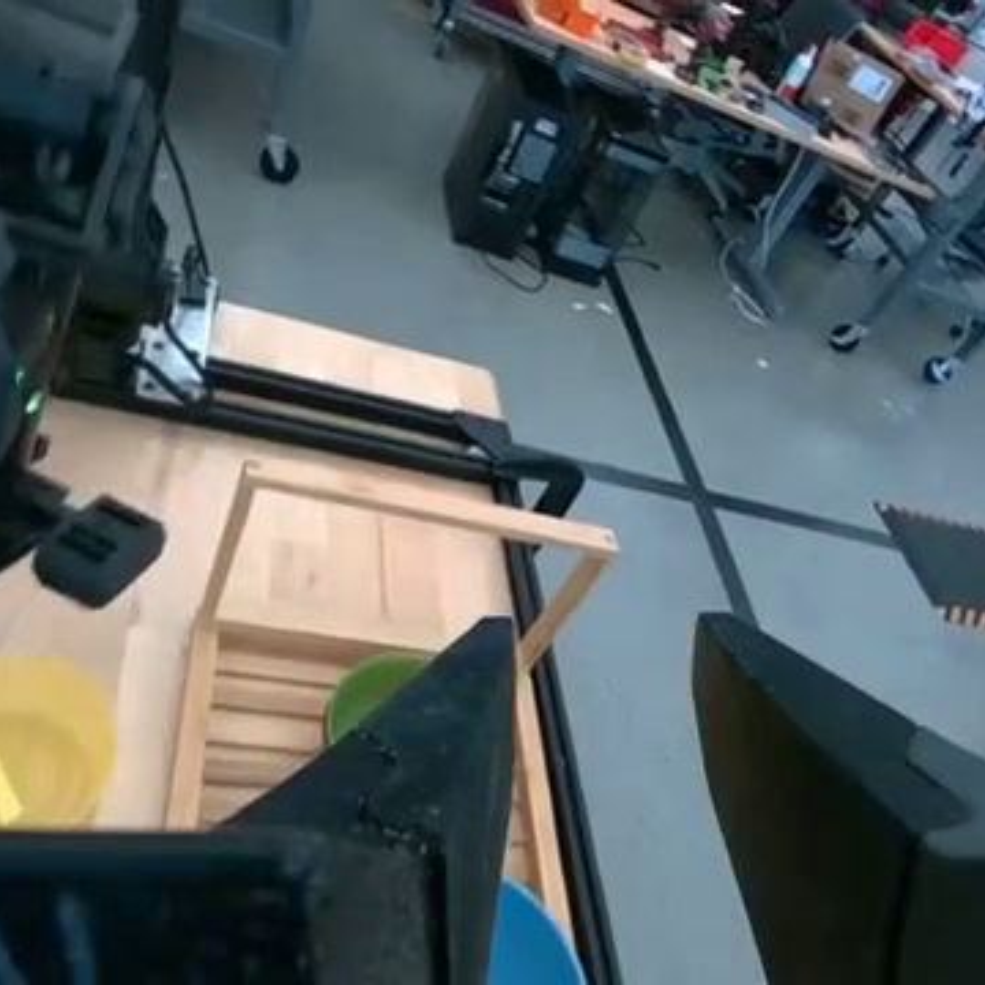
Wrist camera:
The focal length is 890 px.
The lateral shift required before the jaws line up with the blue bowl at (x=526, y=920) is 5 mm to the left.
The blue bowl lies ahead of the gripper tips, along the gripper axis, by 237 mm.
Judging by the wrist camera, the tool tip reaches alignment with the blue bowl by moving down.
